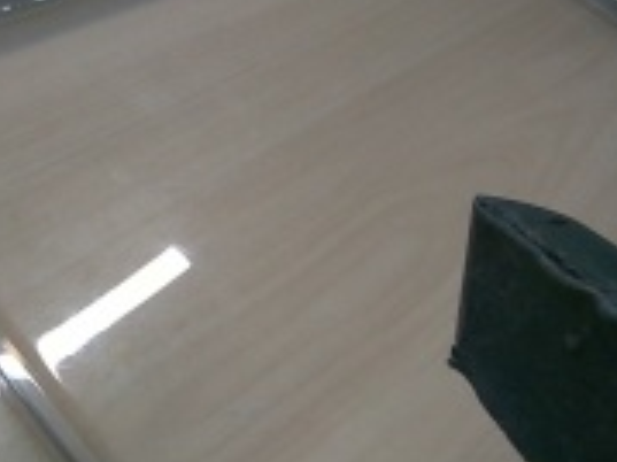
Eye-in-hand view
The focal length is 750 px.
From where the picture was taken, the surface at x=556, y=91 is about 30.5 centimeters away.
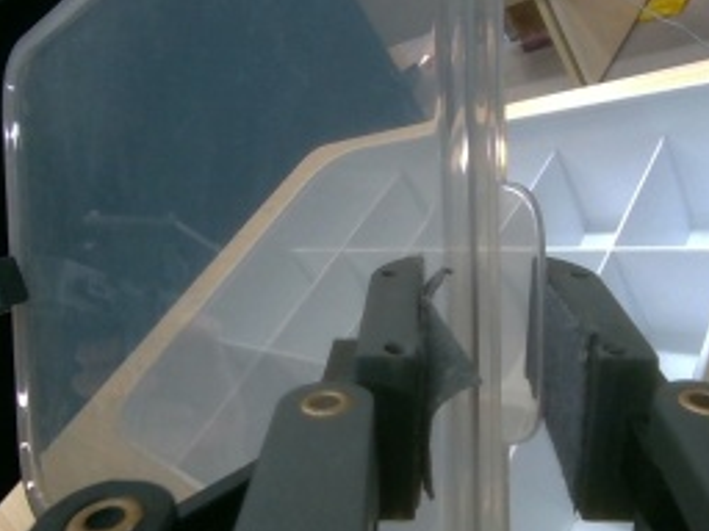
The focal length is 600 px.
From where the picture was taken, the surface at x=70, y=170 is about 29.5 centimeters away.
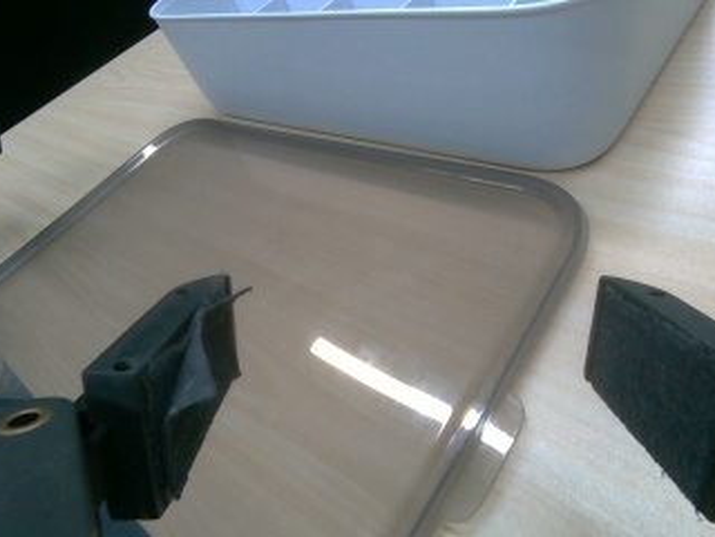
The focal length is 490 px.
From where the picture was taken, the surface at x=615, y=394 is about 9.0 centimeters away.
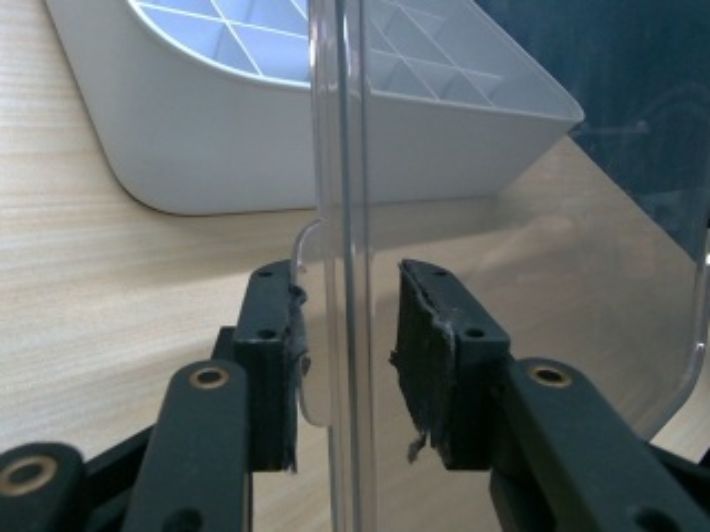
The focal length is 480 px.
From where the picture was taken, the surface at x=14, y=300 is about 14.9 centimeters away.
